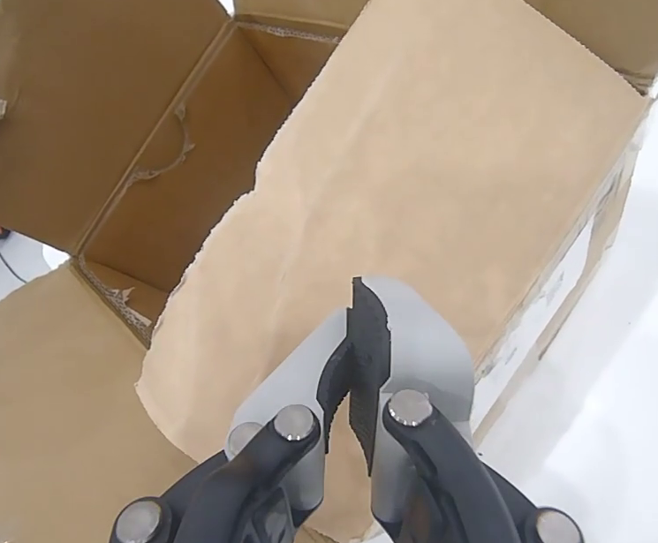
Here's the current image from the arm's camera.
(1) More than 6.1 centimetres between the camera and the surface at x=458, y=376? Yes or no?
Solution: yes
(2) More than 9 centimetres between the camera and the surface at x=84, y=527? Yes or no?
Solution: yes
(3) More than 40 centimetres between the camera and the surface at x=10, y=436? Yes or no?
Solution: no
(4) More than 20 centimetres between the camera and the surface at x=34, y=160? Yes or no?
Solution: yes
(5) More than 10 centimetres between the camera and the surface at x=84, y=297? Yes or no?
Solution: yes
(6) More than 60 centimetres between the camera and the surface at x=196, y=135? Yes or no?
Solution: no
